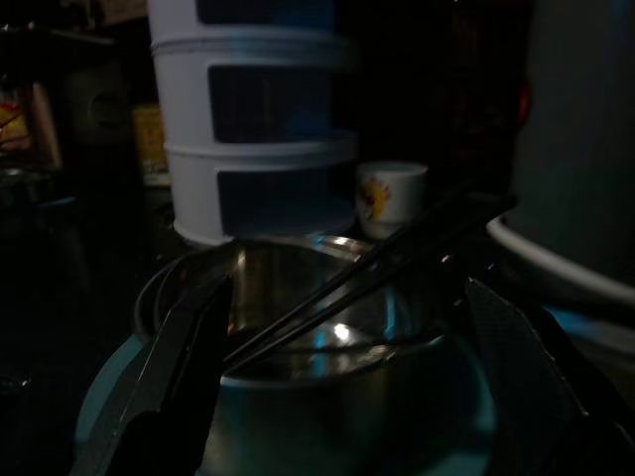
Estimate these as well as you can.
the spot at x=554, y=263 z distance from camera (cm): 30.0
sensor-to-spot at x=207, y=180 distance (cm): 41.6
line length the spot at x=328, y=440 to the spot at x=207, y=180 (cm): 31.5
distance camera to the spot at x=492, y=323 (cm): 9.4
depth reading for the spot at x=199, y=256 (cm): 23.5
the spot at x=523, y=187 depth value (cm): 34.6
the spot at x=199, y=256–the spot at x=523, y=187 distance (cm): 27.7
